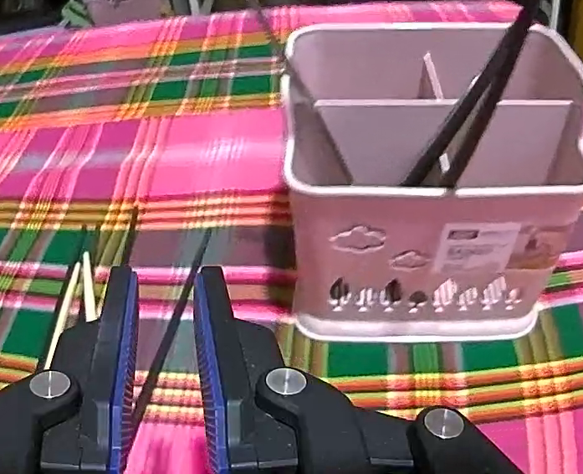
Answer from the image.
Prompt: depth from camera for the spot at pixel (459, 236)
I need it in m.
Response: 0.228m

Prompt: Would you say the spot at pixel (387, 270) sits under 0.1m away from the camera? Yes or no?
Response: No

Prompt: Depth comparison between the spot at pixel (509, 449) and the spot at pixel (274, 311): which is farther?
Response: The spot at pixel (274, 311)

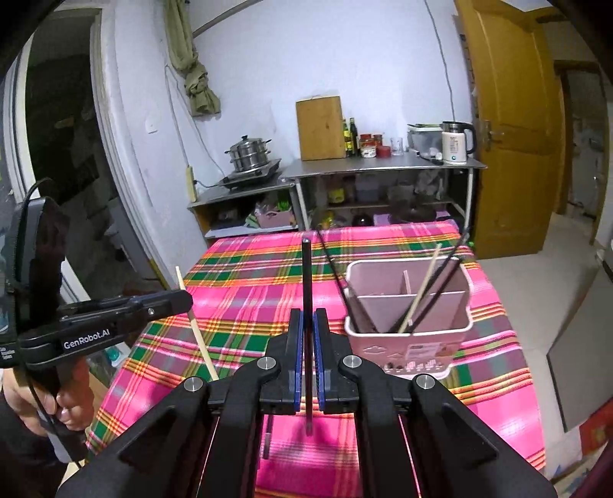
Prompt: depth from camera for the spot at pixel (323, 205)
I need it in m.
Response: 1.621m

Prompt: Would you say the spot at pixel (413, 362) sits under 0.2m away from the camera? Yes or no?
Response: No

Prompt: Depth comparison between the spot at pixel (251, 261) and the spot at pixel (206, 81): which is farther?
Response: The spot at pixel (206, 81)

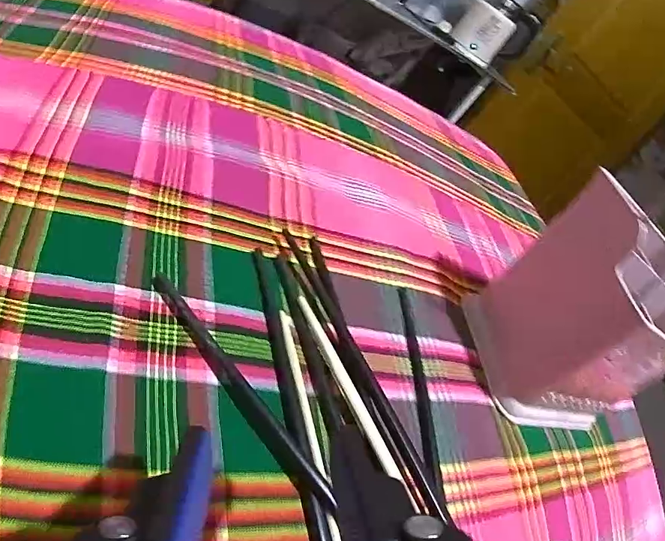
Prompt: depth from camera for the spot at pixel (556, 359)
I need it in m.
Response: 0.248m

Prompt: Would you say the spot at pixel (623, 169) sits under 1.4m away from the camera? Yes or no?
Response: No

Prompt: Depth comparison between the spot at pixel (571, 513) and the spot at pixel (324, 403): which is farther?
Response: The spot at pixel (571, 513)

